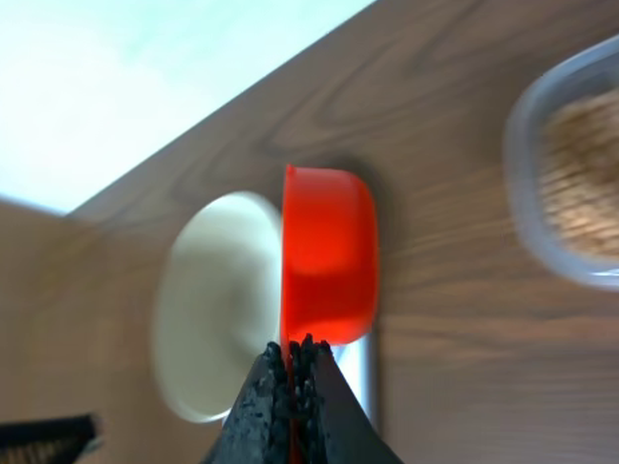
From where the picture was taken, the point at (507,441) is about 0.261 metres away.
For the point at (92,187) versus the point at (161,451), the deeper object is the point at (92,187).
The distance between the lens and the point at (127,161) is 0.756 metres.
